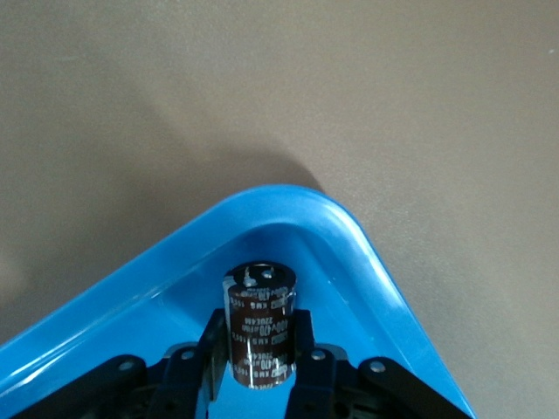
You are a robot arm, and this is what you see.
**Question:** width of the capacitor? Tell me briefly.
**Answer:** Somewhere near 27 mm.

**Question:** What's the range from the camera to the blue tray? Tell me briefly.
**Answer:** Maybe 123 mm.

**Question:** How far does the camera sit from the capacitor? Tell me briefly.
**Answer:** Approximately 131 mm.

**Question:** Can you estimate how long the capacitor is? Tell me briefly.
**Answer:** I make the capacitor about 52 mm.

